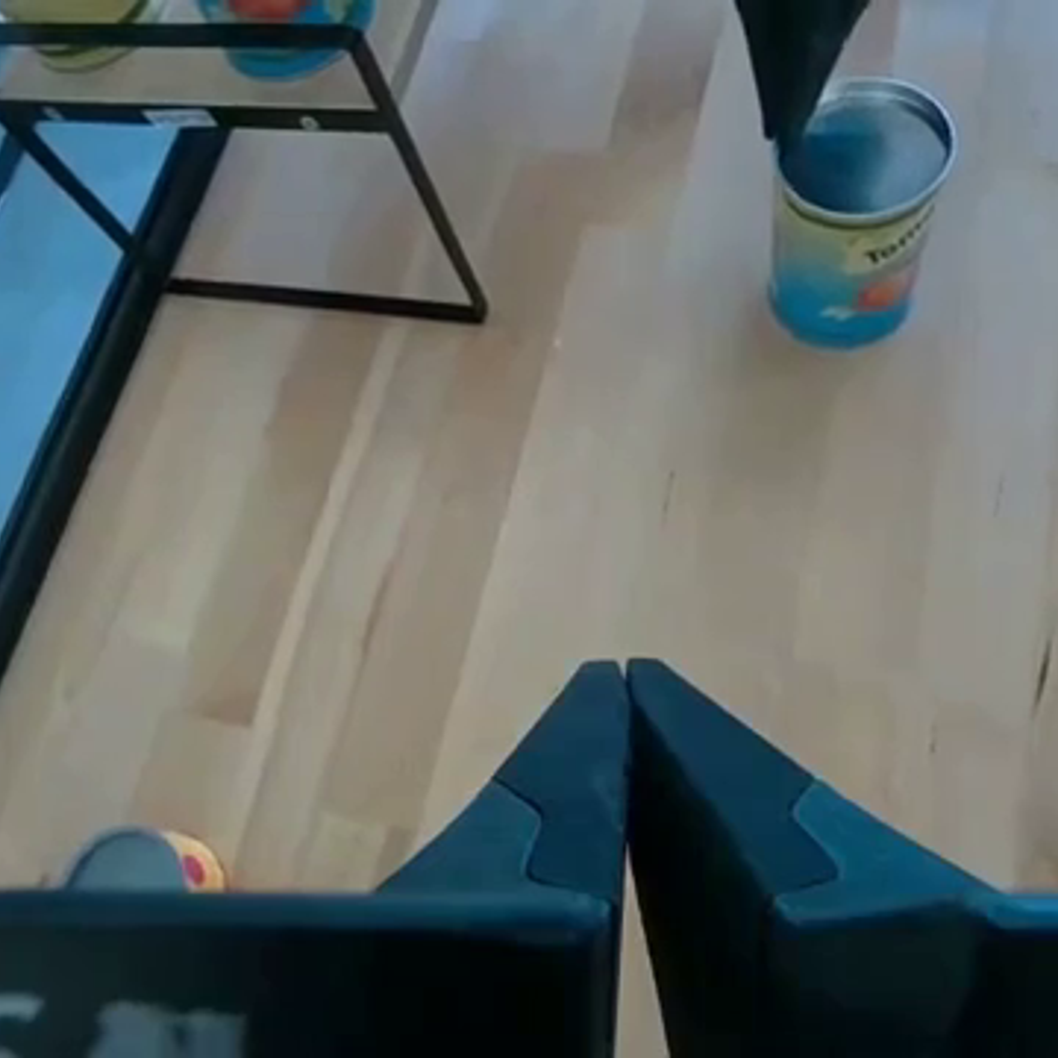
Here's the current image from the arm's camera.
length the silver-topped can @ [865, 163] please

0.114 m

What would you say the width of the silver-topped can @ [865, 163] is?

0.062 m

